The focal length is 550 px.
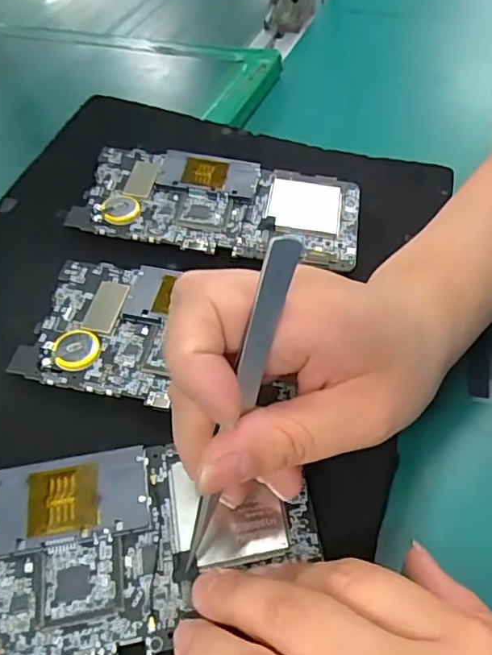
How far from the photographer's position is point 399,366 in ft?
0.572

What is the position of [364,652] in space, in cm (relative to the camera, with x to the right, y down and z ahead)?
(3.0, 8.3, 13.8)

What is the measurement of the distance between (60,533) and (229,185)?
0.202 metres

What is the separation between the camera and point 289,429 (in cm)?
16.7

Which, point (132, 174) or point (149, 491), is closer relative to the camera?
point (149, 491)

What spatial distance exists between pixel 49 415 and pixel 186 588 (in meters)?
0.095

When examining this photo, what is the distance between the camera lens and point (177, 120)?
1.200ft

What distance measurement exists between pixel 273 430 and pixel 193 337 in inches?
1.53

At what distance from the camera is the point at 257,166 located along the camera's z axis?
1.081 ft

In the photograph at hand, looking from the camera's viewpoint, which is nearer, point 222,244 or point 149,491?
point 149,491

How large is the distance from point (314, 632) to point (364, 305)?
0.309 ft

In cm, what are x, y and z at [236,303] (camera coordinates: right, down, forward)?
(-0.2, -0.7, 15.4)

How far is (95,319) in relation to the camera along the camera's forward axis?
265mm

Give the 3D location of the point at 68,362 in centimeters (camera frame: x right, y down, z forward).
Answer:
(-7.8, 1.6, 25.0)

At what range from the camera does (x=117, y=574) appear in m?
0.201

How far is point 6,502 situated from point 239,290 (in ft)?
0.420

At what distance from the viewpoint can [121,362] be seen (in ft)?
0.828

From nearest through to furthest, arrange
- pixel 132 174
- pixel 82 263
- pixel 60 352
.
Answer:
pixel 60 352
pixel 82 263
pixel 132 174

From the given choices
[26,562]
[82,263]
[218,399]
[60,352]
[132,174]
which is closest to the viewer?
[218,399]

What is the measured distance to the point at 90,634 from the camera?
19.1 centimetres

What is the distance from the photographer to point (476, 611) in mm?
176

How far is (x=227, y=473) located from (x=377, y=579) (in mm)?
56

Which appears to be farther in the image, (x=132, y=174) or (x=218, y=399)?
(x=132, y=174)
